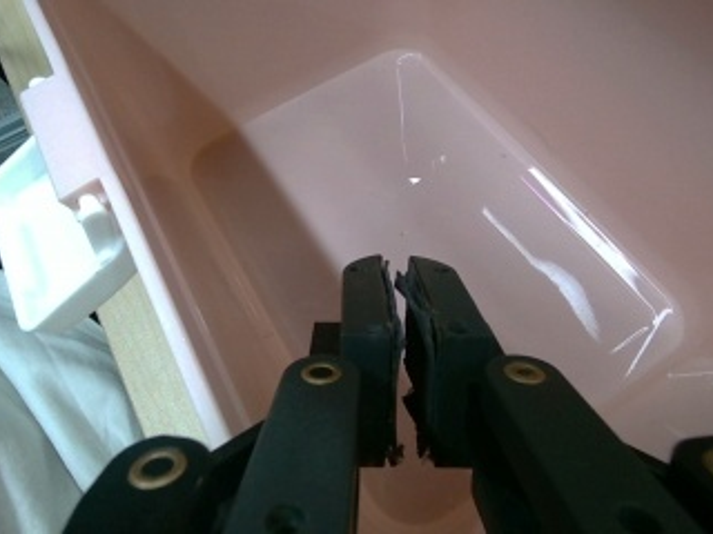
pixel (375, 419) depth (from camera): 7.6 centimeters
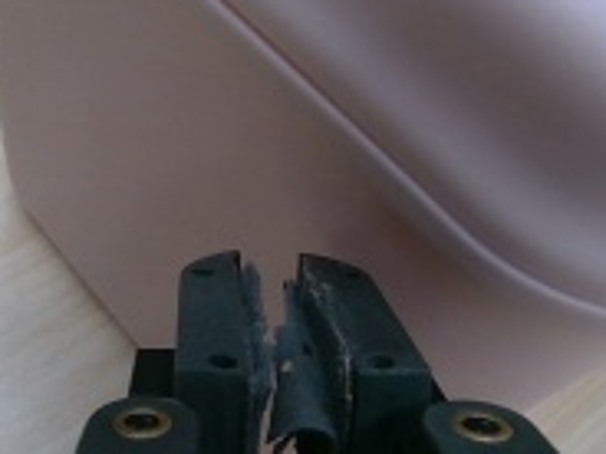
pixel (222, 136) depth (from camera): 10.2 centimeters
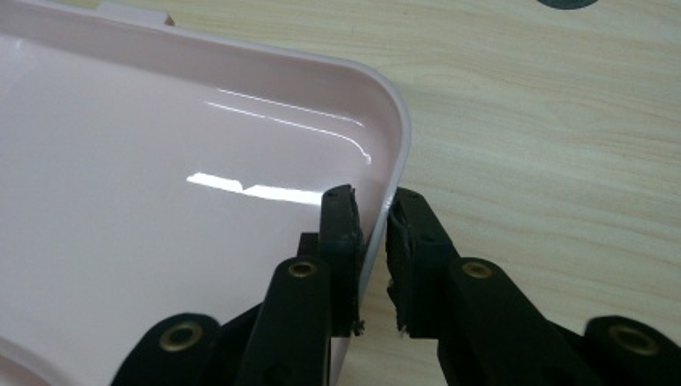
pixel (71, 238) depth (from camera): 17.9 centimeters
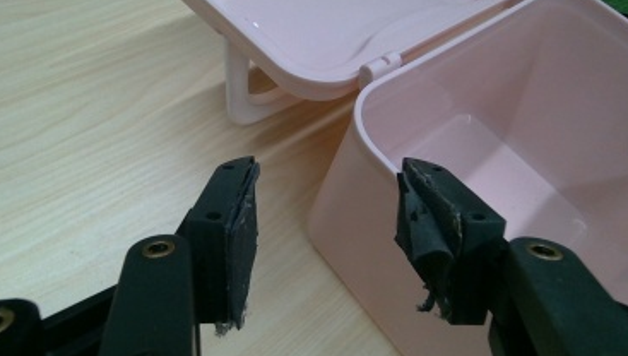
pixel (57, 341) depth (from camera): 6.1 centimeters
